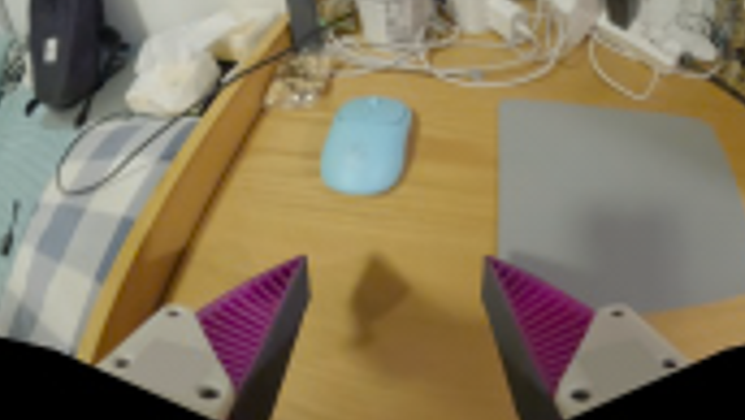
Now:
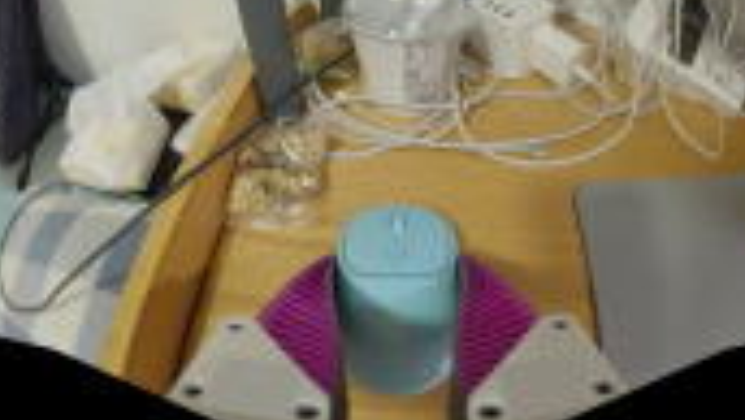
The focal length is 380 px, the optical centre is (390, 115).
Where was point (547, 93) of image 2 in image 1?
[498, 44]
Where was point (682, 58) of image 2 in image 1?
[618, 23]
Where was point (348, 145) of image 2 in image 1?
[348, 67]
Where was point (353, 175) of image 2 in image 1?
[348, 86]
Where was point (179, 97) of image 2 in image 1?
[230, 50]
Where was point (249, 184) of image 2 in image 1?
[280, 85]
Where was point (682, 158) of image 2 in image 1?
[602, 94]
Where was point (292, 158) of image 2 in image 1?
[310, 70]
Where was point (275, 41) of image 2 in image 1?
[304, 0]
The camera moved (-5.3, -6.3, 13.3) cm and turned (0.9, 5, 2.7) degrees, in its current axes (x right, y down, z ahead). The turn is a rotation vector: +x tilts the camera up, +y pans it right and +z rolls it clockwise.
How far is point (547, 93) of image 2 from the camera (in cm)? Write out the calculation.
In image 1: (498, 44)
Lens distortion: too large to triangulate
Estimated depth ≈ 30.7 cm
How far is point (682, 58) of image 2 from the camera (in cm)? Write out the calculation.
In image 1: (618, 23)
Lens distortion: too large to triangulate
Estimated depth ≈ 29.5 cm
